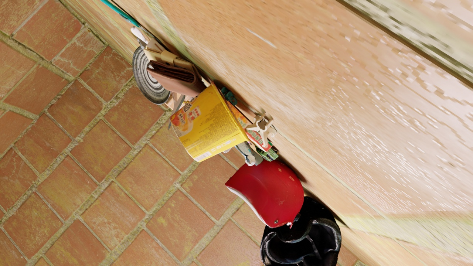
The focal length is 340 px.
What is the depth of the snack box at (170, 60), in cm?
80.5
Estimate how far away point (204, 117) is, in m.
0.611
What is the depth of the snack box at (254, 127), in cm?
79.0
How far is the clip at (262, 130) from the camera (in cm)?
61.0
